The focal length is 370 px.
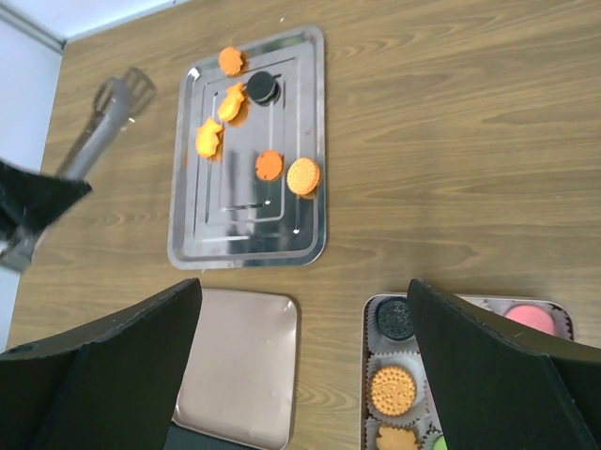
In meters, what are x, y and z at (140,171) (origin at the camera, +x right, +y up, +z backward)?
(-0.288, 0.098, -0.640)

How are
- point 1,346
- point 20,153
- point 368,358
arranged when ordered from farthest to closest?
point 20,153 > point 368,358 > point 1,346

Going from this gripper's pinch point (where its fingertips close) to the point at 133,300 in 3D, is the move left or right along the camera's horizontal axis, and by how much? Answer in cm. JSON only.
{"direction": "left", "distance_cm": 4.2}

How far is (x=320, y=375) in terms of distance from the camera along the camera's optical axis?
44.8cm

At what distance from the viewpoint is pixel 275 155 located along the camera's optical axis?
1.698 ft

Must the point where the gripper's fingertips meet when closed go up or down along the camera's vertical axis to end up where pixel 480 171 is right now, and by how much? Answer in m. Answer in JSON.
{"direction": "up", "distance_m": 0.080}

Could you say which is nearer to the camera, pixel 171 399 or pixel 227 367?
pixel 171 399

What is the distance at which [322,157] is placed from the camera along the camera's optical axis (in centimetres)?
48.6

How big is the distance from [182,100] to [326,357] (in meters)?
0.47

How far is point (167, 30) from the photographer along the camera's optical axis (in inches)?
26.48

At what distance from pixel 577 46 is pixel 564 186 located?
0.506 ft

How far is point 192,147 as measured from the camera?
59.4 cm

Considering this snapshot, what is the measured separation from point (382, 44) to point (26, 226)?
18.26 inches

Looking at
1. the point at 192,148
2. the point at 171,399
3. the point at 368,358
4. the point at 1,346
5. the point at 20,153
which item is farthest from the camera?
the point at 20,153

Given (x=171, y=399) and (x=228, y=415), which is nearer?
(x=171, y=399)

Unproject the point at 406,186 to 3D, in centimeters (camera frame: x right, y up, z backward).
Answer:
(12.1, 4.9, -44.1)

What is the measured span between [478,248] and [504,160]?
0.333ft

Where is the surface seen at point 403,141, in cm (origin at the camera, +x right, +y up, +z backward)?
(12.1, 10.6, -45.1)

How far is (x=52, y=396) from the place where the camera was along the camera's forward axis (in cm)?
6.4

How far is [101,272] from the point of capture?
64.2cm

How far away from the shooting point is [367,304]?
39.7cm

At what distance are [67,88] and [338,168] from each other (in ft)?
2.20

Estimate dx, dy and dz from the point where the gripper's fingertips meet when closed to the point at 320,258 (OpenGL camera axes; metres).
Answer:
(0.021, -0.023, -0.322)

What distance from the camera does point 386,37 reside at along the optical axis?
483 mm

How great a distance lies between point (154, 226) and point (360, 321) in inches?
14.69

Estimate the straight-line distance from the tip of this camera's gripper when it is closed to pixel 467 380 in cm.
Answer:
7.1
